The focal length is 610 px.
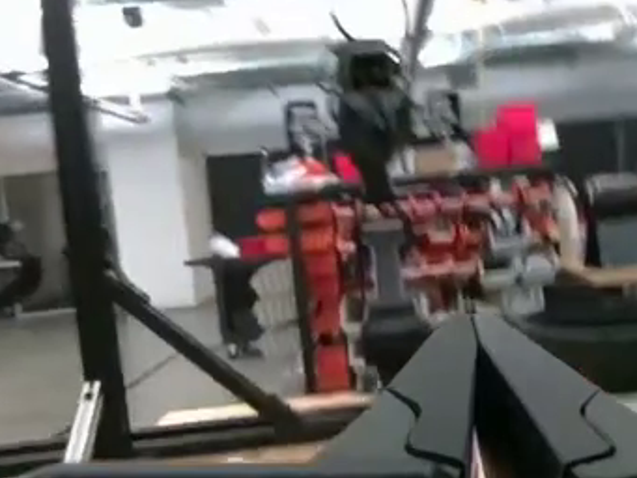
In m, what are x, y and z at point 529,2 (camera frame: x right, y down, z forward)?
(1.577, -1.769, 4.317)

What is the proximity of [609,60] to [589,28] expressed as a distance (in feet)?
1.008

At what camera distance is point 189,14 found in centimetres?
436.0

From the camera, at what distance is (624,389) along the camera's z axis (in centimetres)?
55.1

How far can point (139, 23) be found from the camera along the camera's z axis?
4.454 metres

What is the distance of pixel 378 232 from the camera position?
0.950 metres

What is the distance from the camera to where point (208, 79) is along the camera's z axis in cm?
519.1

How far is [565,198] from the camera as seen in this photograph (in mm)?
2546

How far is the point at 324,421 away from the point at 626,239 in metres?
1.864

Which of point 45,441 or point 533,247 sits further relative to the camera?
point 533,247

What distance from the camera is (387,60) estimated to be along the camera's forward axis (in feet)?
2.063

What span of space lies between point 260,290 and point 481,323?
2.879m

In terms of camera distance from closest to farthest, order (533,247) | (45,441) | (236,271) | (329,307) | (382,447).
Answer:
(382,447) < (45,441) < (533,247) < (329,307) < (236,271)

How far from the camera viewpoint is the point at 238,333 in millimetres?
4371

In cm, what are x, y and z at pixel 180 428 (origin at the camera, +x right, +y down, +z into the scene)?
(-17.7, 24.9, 83.0)

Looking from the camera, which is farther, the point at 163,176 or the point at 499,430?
the point at 163,176

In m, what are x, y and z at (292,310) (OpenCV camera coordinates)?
(-0.109, 0.335, 2.868)

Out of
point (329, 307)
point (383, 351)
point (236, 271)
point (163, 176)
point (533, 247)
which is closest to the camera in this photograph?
point (383, 351)

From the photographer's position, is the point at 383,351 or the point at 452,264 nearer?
the point at 383,351

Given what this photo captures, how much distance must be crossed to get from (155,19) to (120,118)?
46.34 inches

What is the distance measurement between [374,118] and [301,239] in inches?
88.13

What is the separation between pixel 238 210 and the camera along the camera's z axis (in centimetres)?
477.7

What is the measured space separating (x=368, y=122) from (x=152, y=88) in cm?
501.4
